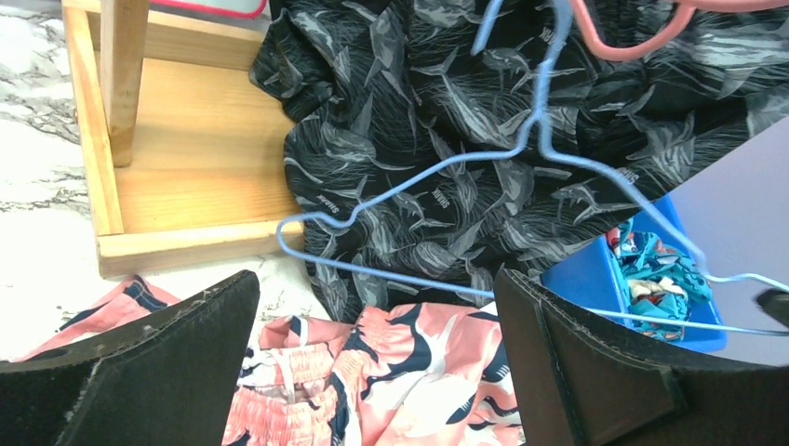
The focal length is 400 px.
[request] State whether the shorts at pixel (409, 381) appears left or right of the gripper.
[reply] Should be right.
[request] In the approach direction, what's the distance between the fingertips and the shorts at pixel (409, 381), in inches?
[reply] About 1.7 in.
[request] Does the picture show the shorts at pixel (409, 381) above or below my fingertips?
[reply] The shorts at pixel (409, 381) appears below the fingertips in the picture.
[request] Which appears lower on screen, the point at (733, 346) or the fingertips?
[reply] The point at (733, 346) is lower in the camera image.
